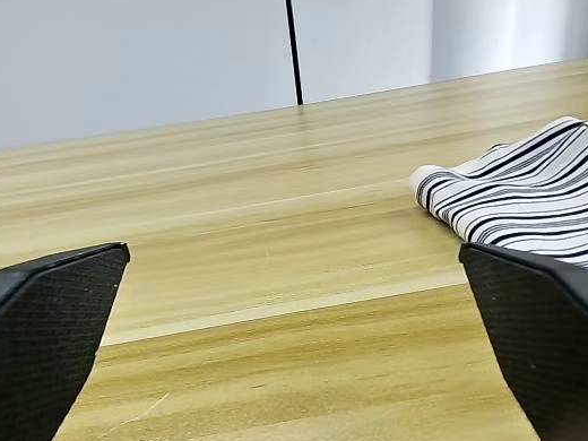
Judging from the image, how far is the point at (113, 257) from the point at (316, 144) (centimetres)? Digits only.
44.9

Give the depth of the point at (113, 257) relative to the camera. Answer in centimetres. Digits only.
9.1

Can you tell how far the point at (519, 219) is from the camera (centimetres)? Digits only.
21.7

What depth would a depth sensor at the camera report for the point at (316, 144) (centimetres)? Digits only.
51.6

Find the distance between the point at (45, 312) and the point at (152, 404). Answer in centimetres. Digits only.
9.2

the point at (515, 135) further from lens than the point at (45, 312)
Write 1 for yes and 0 for no.
1

